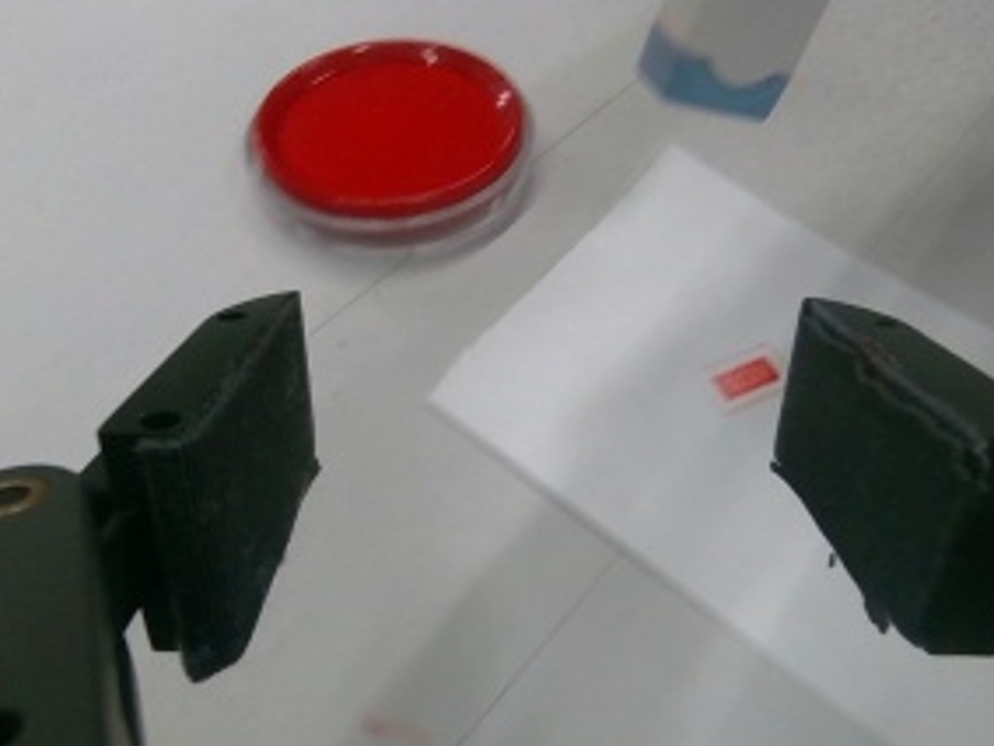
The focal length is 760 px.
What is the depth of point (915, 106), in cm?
23.7
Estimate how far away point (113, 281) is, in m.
0.199
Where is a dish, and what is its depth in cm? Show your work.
Position in the image: (390, 134)
Edge pixels: (250, 140), (530, 140)
Apparent span = 530 − 250 = 280 px
Physical span ≈ 7.6 cm
Depth = focal length × physical span ÷ apparent span = 760 × 7.6 ÷ 280 = 20.6 cm
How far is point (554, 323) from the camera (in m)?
0.189
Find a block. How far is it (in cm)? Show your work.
Position in the image: (726, 54)
Edge pixels: (642, 61), (796, 61)
Apparent span = 796 − 642 = 154 px
Physical span ≈ 2.7 cm
Depth = focal length × physical span ÷ apparent span = 760 × 2.7 ÷ 154 = 13.3 cm
